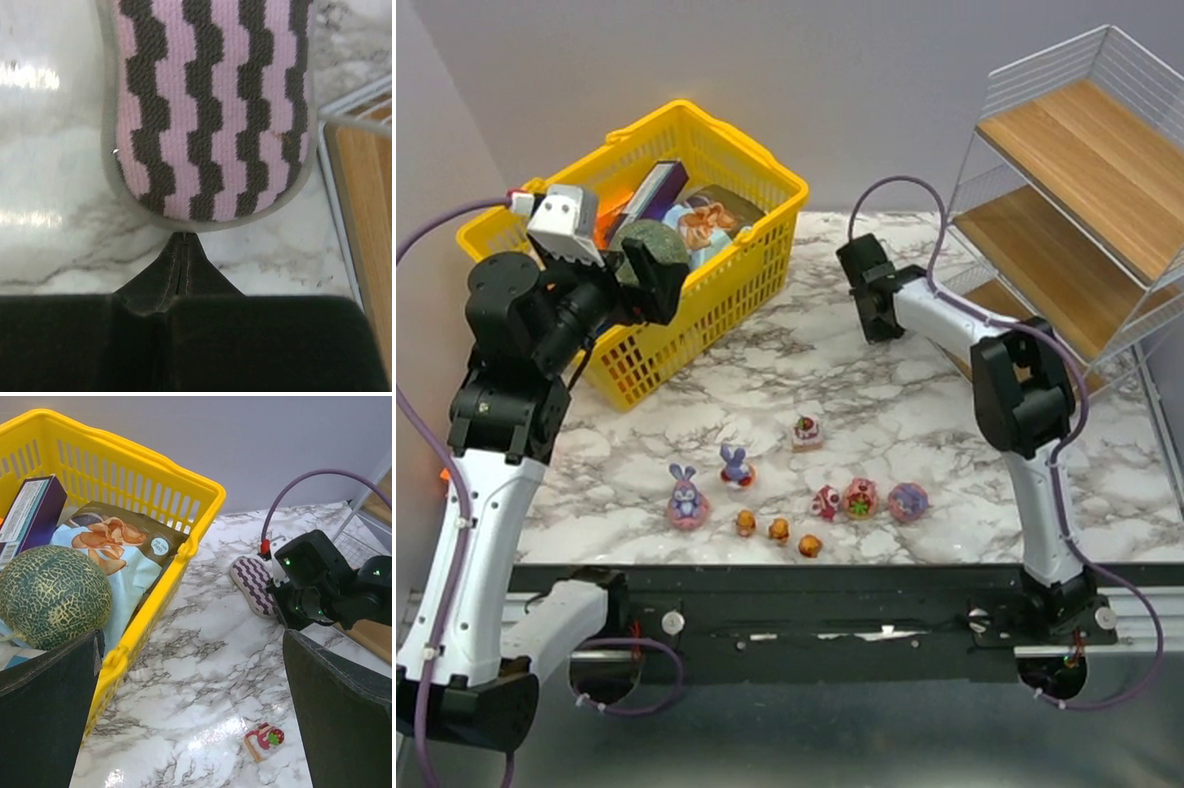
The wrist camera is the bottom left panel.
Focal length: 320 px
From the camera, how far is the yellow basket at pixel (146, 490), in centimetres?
Approx. 50.7 centimetres

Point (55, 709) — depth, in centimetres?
Approx. 10.4 centimetres

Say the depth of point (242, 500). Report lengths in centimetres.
Approx. 79.7 centimetres

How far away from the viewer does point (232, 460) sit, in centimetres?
Approx. 68.7 centimetres

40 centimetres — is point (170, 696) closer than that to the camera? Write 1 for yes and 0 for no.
0

